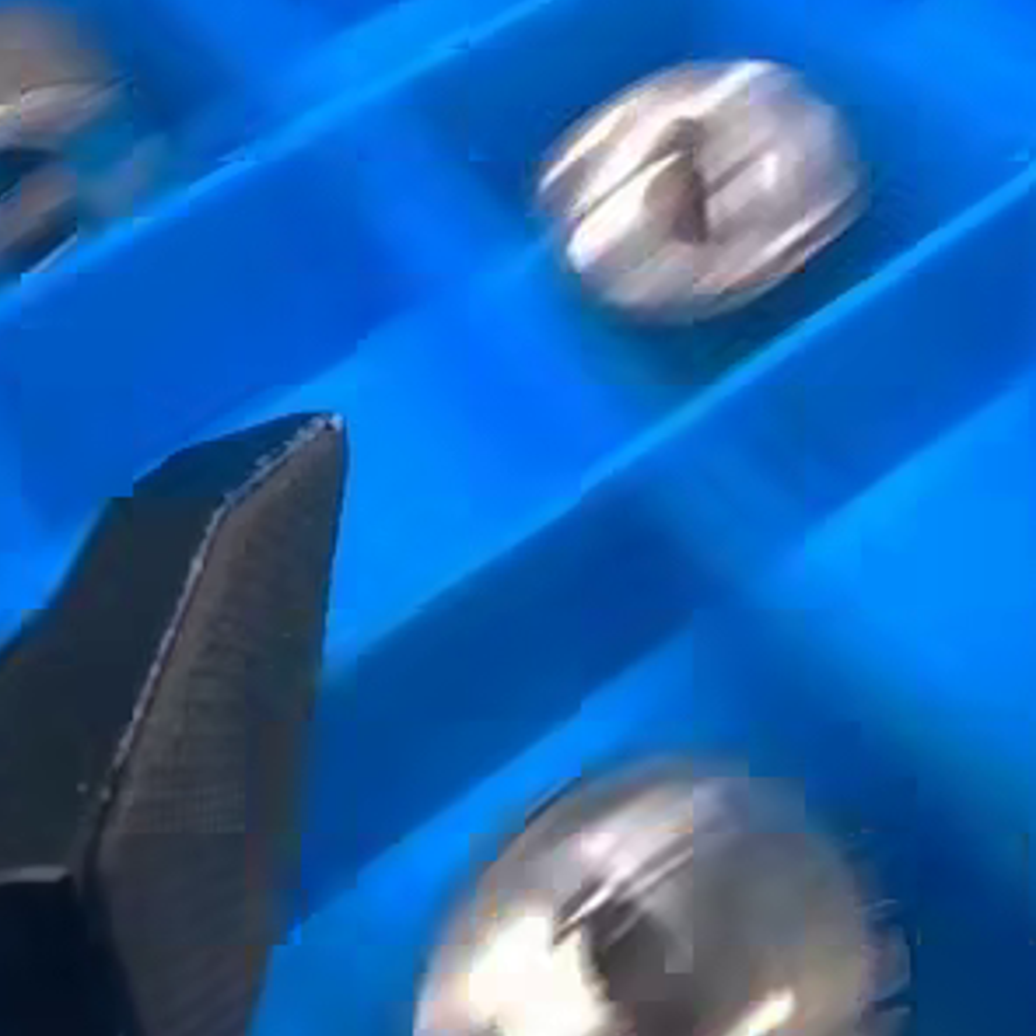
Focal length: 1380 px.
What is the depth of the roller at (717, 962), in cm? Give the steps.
Actual size ≈ 3.8 cm
Edge pixels: (425, 962), (904, 962)
Size in pixels = 904 − 425 = 479 px
Depth = focal length × actual size / size in pixels = 1380 × 3.8 / 479 = 10.9 cm
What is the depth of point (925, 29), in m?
0.195
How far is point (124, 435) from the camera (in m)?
0.157
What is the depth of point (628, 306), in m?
0.151
